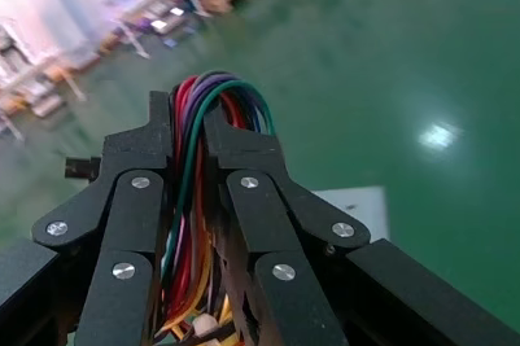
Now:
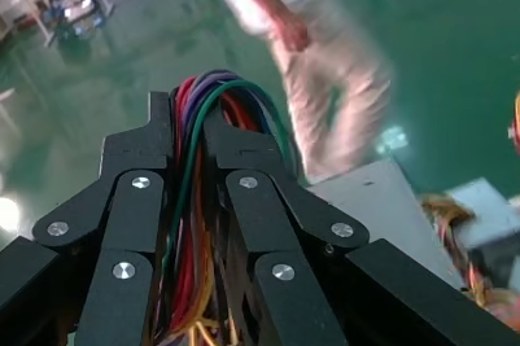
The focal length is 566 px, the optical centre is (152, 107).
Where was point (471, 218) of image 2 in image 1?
out of view
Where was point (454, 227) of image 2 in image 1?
out of view
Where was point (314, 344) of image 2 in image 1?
on the gripper
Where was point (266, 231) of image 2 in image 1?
on the gripper
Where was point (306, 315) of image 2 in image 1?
on the gripper
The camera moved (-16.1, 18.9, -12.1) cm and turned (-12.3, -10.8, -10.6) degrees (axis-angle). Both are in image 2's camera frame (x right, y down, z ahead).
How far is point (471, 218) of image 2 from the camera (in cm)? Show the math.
In image 1: out of view, so can't triangulate
Depth ≈ 54.9 cm
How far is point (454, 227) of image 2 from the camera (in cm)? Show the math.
In image 1: out of view, so can't triangulate
Depth ≈ 55.1 cm
